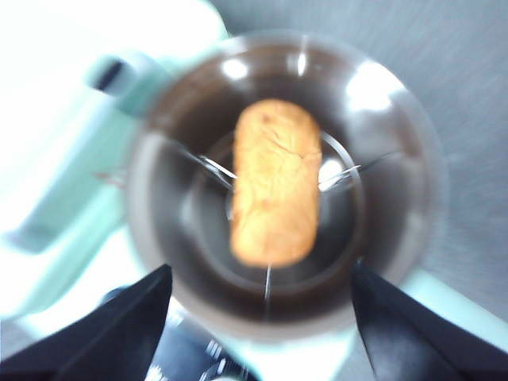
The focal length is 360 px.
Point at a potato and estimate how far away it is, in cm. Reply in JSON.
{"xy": [274, 181], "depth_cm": 17.3}
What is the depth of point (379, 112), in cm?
17.3
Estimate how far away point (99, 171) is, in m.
0.231
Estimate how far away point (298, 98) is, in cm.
19.2
